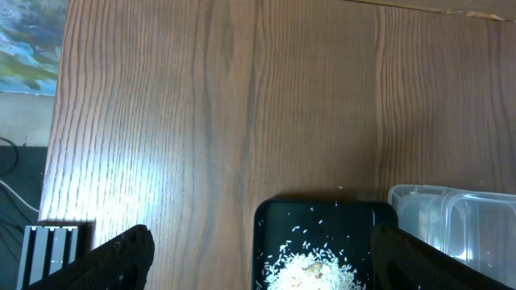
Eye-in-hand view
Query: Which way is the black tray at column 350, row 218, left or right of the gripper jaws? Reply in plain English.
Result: Right for the black tray.
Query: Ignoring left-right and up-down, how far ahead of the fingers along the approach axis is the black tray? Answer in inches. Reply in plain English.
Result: It's 8.5in.
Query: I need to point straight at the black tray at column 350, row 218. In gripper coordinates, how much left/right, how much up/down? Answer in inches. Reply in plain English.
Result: Move 5.0in to the right and 7.2in down.
